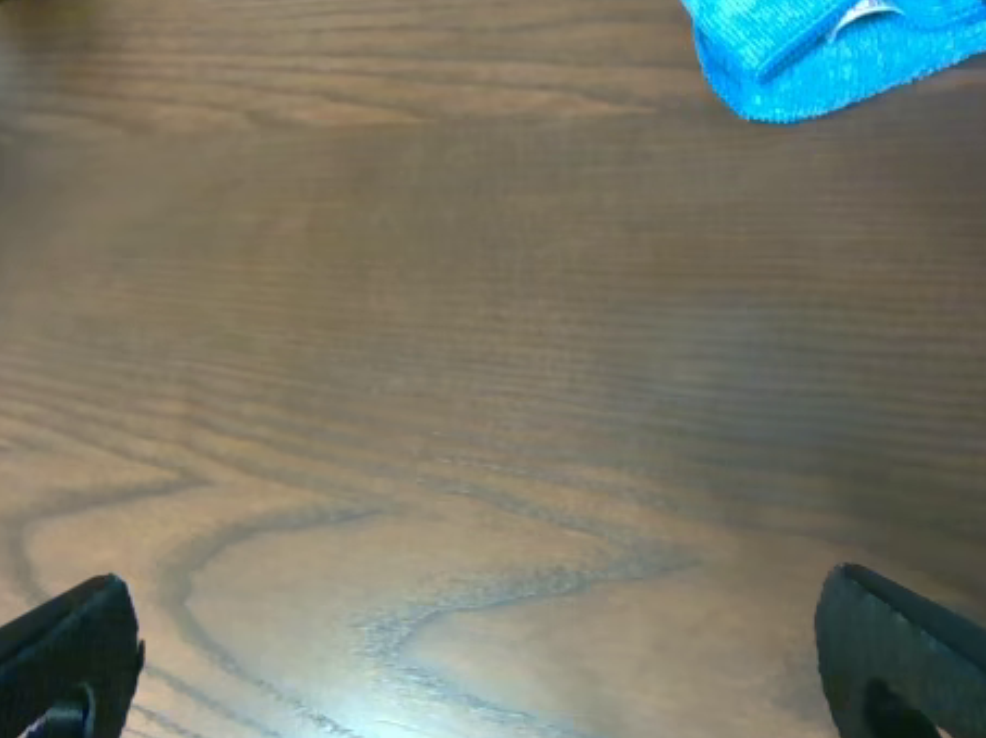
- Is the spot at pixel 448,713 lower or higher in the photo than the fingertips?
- In the photo, the spot at pixel 448,713 appears lower than the fingertips.
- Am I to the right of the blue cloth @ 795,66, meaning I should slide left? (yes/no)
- No.
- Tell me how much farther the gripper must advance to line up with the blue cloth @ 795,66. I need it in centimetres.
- The blue cloth @ 795,66: 21.4 centimetres.
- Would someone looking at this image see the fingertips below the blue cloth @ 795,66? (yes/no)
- Yes.
